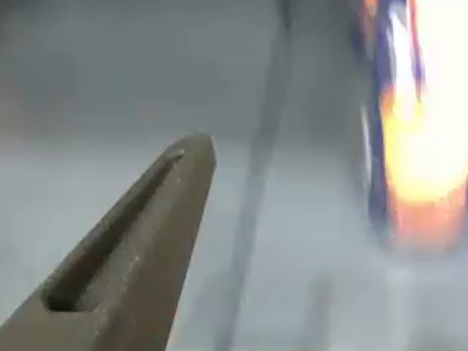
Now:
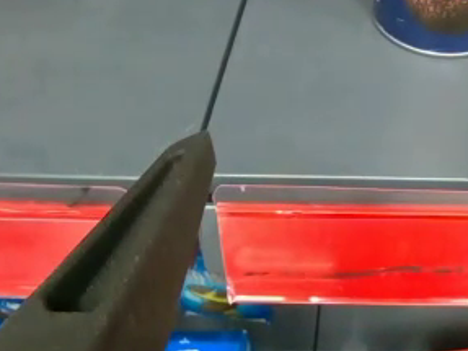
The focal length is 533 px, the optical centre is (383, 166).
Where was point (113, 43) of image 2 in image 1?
hidden
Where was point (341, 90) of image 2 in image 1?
[343, 284]
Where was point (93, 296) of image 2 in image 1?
on the gripper
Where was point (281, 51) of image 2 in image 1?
[294, 241]
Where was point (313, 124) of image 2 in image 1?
[321, 319]
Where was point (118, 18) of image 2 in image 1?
hidden
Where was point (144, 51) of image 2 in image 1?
hidden
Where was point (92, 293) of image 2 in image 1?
on the gripper
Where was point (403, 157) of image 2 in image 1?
out of view
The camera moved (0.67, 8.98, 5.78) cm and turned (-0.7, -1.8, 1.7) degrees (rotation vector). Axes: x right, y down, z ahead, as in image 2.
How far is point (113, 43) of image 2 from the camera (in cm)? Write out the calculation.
Same point in image 1: hidden, so can't triangulate
Estimated depth ≈ 24.0 cm
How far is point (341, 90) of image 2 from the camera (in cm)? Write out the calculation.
Same point in image 1: (343, 284)
Lens distortion: small
Without the rotation = (343, 284) rotated by (0.7, 1.8, -1.7) degrees = (363, 278)
Parallax in y = 278 - 90 = 188 px
Pixels from centre = 278 - 166 = 112 px
Depth = (focal length * move down - pixels from centre * move ahead) / parallax = (533 * 8.98 - 112 * 5.78) / 188 = (4786.34 - 647.36) / 188 = 4138.98 / 188 = 22.0 cm
